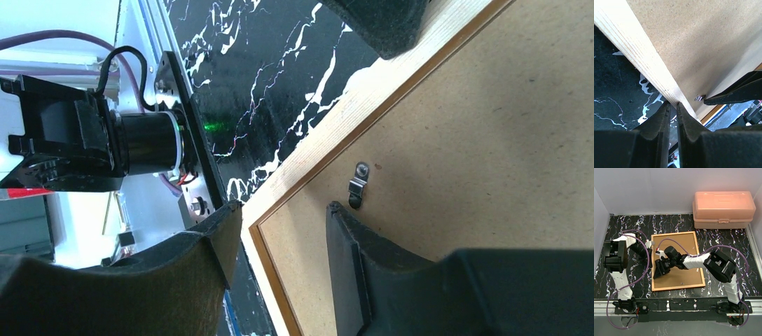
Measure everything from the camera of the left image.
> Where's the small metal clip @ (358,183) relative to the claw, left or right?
Right
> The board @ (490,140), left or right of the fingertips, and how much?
Right 0.069 m
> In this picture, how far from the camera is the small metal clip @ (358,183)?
0.138 m
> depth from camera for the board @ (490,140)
0.096 m
